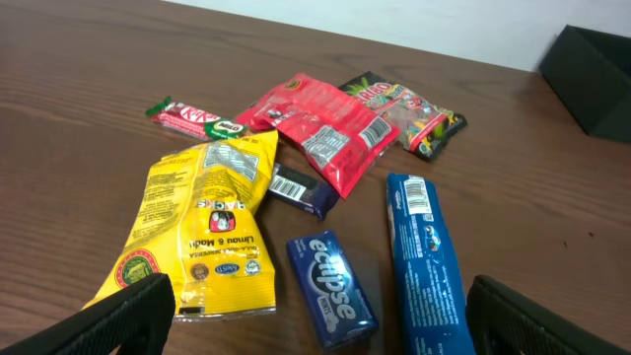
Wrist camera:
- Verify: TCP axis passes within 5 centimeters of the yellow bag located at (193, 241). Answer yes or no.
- no
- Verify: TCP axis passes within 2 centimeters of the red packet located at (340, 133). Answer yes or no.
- no
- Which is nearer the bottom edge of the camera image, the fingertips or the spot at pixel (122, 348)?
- the spot at pixel (122, 348)
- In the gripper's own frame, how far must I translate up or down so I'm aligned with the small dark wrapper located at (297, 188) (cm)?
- down by 5.9 centimeters
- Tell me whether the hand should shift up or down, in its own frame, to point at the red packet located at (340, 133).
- down
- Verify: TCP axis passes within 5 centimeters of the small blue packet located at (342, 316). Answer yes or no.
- no
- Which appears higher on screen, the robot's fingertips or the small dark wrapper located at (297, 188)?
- the small dark wrapper located at (297, 188)
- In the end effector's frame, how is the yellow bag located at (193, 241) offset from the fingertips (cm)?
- left by 7.8 centimeters, down by 5.3 centimeters, forward by 9.3 centimeters
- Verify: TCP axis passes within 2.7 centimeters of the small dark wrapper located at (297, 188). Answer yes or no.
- no
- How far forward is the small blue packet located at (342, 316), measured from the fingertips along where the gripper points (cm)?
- ~7.3 centimeters
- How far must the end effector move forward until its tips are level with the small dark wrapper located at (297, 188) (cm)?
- ~17.6 centimeters
